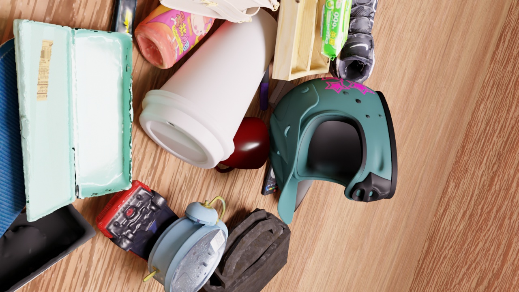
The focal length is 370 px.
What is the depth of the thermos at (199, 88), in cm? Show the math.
Edges: (262, 9), (198, 167)
Real size parallel to the image plane ≈ 23.6 cm
Apparent size = √((262 − 198)² + (167 − 9)²) = 170 px
Distance from the camera = focal length × real size / apparent size = 370 × 23.6 / 170 = 51.4 cm
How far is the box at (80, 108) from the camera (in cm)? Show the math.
Edges: (32, 20), (36, 220)
Real size parallel to the image plane ≈ 21.0 cm
Apparent size = √((36 − 32)² + (220 − 20)²) = 200 px
Distance from the camera = focal length × real size / apparent size = 370 × 21.0 / 200 = 38.9 cm
